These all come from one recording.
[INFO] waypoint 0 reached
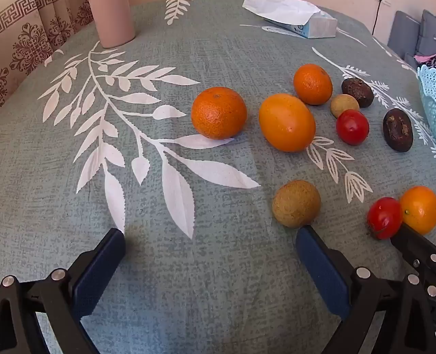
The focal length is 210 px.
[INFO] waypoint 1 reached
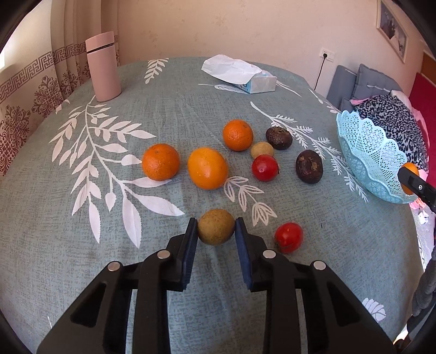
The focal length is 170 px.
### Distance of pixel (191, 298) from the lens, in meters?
0.101

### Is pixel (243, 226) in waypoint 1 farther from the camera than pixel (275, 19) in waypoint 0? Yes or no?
No

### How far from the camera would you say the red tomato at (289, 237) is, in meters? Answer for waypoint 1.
0.121

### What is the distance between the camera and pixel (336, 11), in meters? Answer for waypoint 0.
0.367

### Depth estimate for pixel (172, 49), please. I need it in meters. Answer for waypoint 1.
0.766

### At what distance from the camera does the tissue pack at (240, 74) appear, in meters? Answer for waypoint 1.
0.295

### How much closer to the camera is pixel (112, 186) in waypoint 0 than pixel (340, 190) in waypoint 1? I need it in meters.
0.056

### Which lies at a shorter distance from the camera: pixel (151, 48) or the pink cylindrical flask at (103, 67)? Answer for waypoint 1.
pink cylindrical flask at (103, 67)

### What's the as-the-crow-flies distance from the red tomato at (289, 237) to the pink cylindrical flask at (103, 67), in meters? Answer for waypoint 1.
0.413

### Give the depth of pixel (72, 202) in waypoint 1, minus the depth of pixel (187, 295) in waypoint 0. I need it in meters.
0.043

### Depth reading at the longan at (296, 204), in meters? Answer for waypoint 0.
0.102

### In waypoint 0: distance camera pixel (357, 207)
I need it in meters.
0.119

